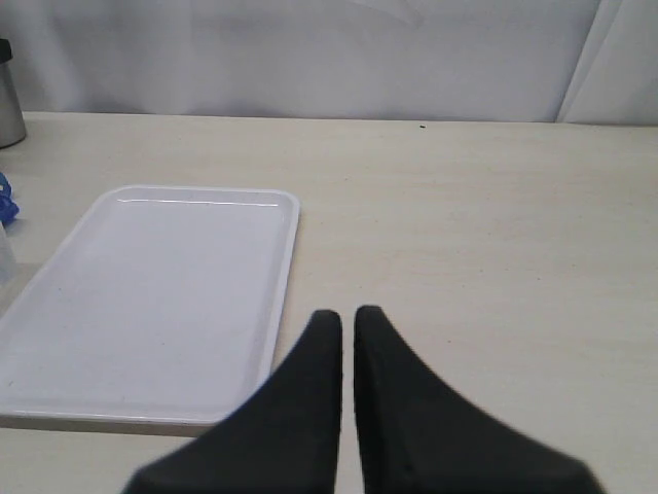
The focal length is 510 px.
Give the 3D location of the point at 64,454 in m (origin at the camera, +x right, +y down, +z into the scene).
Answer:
(-0.146, 0.127, 0.284)

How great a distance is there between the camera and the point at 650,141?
2.045 ft

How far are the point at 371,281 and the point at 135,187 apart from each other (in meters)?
0.256

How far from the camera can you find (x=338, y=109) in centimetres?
67.7

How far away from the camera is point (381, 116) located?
0.678 metres

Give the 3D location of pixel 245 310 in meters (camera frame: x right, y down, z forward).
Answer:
(-0.060, 0.062, 0.371)

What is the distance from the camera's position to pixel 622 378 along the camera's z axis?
1.064 feet

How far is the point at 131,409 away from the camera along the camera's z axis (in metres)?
0.304

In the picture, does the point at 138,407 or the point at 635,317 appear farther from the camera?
the point at 635,317

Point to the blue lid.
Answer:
(5, 201)

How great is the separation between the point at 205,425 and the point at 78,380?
9.2cm

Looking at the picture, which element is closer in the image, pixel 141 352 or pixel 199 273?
pixel 141 352

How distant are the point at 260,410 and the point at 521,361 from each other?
301mm

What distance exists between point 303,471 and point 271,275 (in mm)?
351

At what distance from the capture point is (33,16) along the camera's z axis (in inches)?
24.96

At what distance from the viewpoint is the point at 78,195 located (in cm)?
50.2

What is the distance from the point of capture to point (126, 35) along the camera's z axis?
639 mm

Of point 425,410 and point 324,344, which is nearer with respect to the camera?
point 425,410
